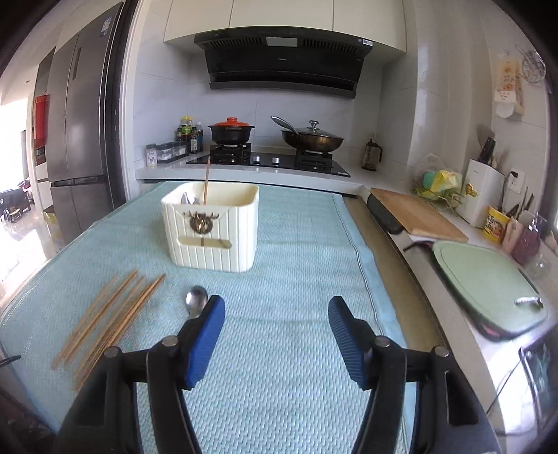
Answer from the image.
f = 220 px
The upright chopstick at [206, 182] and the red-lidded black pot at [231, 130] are 69 centimeters apart.
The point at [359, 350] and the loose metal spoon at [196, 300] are 26 centimeters apart.
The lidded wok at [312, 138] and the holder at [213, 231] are 76 centimeters apart.
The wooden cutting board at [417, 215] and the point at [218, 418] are 61 centimeters apart.
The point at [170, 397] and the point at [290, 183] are 82 centimeters apart.
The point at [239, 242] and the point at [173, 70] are 126 centimeters apart.
